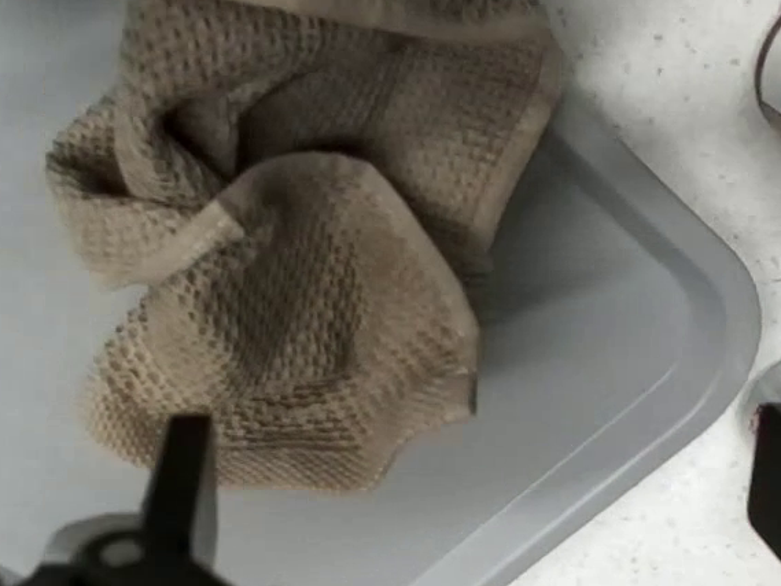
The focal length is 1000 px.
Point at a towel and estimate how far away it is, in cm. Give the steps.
Position in the image: (283, 173)
Edges: (70, 125), (507, 196)
Size in the image = sqrt((507 - 70)**2 + (196 - 125)**2) = 443 px
Actual size ~ 13.3 cm
Depth = focal length * actual size / size in the image = 1000 * 13.3 / 443 = 30.0 cm
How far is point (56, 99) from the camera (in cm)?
31.2
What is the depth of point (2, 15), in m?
0.297
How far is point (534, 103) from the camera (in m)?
0.295
